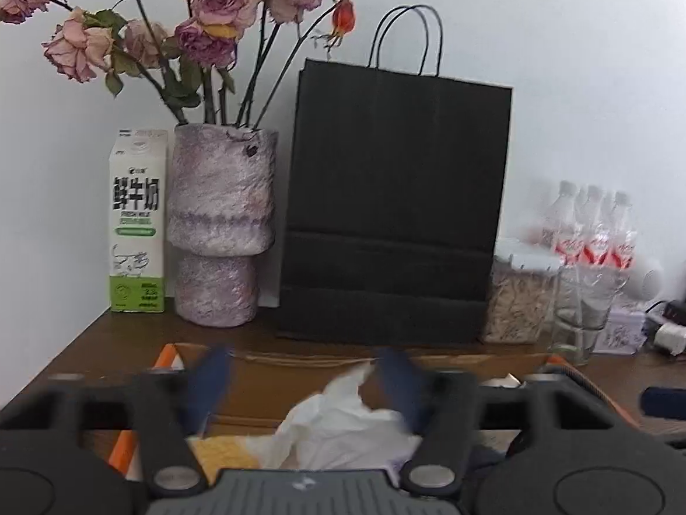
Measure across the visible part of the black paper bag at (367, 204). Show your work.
Real size ≈ 24.7 cm
Edge pixels: (289, 197), (498, 217)
Size in the image = √((498 - 289)² + (217 - 197)²) = 210 px
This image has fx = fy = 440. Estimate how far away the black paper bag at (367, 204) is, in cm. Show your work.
Depth = focal length · real size / size in the image = 440 · 24.7 / 210 = 51.8 cm
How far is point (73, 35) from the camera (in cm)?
33.8
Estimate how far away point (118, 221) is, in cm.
50.5
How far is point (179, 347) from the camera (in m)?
0.317
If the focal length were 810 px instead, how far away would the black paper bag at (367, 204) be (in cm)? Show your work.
Depth = focal length · real size / size in the image = 810 · 24.7 / 210 = 95.3 cm
